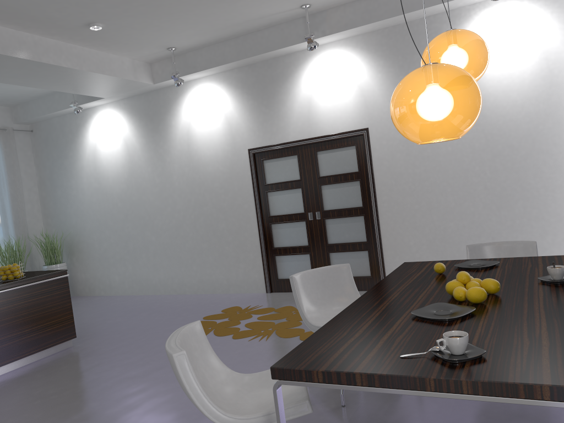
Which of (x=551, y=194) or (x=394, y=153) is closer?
(x=551, y=194)

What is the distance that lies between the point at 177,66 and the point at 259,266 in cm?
308

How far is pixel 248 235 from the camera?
276 inches

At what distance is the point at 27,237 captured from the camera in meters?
8.64

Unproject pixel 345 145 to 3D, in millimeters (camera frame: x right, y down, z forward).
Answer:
(806, -841, 6244)

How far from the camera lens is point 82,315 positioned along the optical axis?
703 cm

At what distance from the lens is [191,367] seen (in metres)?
2.02

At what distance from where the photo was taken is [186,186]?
24.4 feet

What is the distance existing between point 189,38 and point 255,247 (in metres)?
2.94

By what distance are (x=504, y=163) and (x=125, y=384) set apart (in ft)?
14.6

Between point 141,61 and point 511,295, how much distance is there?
6163 millimetres

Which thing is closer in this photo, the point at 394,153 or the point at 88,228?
the point at 394,153

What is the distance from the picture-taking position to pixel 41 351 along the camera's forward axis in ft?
16.4

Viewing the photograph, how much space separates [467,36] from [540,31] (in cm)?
326

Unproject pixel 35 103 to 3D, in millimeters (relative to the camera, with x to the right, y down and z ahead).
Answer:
(-4229, -1857, 8381)

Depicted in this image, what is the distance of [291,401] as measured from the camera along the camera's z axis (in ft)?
7.00

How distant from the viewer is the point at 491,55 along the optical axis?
5361 mm

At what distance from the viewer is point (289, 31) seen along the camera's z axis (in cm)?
611

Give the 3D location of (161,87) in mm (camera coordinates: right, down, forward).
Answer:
(-1836, -1878, 7420)

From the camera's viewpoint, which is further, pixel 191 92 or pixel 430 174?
pixel 191 92

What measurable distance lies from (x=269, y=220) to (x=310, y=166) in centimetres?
98

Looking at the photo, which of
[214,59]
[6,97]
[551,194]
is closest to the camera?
[551,194]

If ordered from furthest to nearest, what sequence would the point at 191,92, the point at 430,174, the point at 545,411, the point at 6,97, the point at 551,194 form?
the point at 6,97, the point at 191,92, the point at 430,174, the point at 551,194, the point at 545,411
